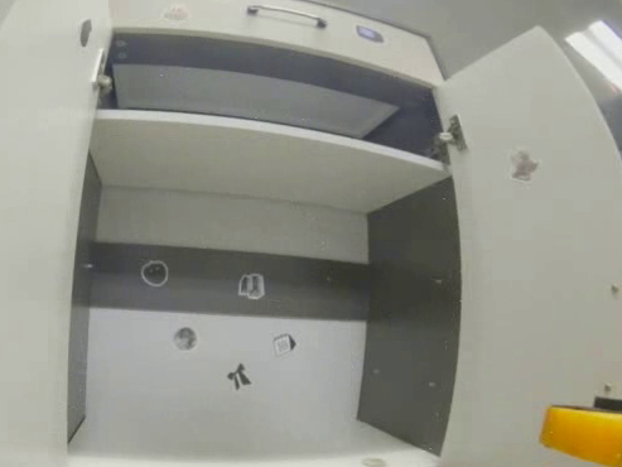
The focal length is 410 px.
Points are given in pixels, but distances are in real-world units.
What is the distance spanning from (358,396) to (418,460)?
255 millimetres

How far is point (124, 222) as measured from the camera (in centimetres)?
61.8

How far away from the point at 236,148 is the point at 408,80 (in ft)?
0.99

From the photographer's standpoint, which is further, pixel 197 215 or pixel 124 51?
pixel 197 215

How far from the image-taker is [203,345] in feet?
2.00

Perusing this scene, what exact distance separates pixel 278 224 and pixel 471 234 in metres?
0.34

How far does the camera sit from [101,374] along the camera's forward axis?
537 mm

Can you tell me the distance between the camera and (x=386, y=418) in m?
0.59

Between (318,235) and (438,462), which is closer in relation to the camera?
(438,462)

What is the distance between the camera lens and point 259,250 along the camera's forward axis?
0.69 m

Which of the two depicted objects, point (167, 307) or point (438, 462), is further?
point (167, 307)

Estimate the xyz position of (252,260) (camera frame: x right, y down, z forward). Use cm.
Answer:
(-9.9, 5.2, 68.0)

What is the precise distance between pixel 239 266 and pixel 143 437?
1.203 ft

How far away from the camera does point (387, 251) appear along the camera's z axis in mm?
703

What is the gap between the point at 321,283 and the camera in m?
0.71

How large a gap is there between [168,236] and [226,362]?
0.849ft

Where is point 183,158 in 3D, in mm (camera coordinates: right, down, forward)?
(-170, -123, 538)

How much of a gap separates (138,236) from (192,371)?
0.27 meters

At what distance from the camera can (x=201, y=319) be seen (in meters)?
0.62

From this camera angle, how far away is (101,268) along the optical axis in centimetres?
58.4

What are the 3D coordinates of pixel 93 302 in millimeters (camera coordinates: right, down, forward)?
(-343, 119, 564)
